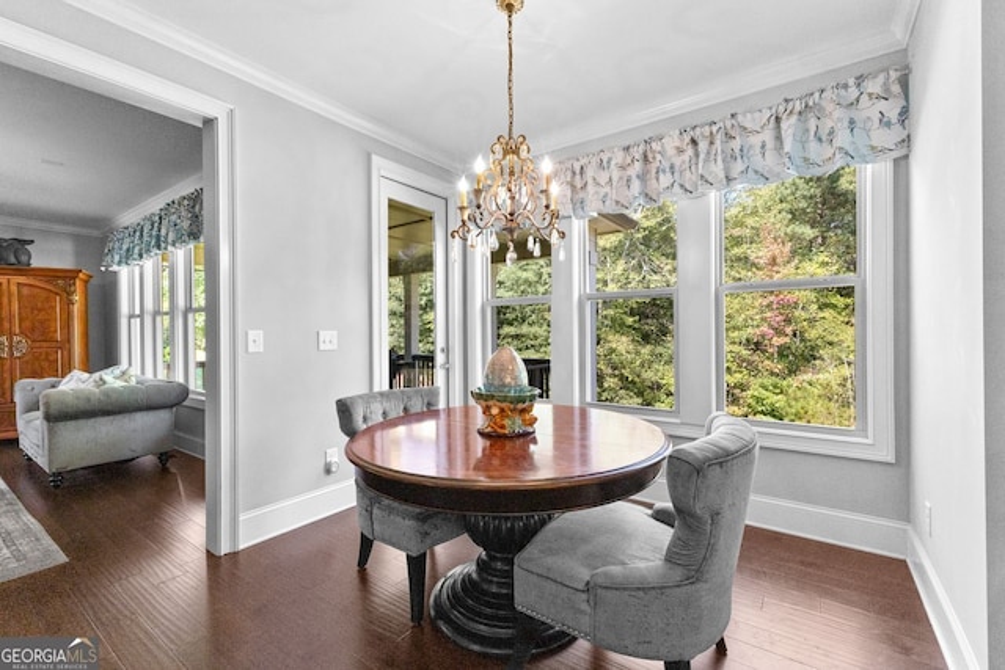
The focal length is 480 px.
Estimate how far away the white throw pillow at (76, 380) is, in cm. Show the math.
Edge pixels: (58, 385), (95, 383)
Physical size ≈ 34.6 cm
Size in pixels = sqrt((95 - 58)^2 + (385 - 383)^2) = 37 px
Depth = focal length * physical size / size in pixels = 480 * 34.6 / 37 = 448.9 cm
